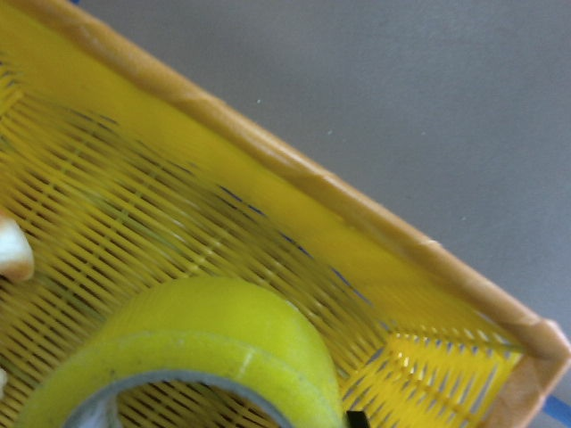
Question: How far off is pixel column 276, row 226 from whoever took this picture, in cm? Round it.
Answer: Approximately 20 centimeters.

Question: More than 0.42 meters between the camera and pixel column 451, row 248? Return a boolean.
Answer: False

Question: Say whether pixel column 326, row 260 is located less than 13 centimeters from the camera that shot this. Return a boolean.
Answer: False

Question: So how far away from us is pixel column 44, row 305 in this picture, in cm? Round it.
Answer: Maybe 20 centimeters.

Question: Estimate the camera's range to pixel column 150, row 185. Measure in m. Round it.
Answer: 0.20 meters.

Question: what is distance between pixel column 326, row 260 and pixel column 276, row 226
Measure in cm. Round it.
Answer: Somewhere around 3 centimeters.

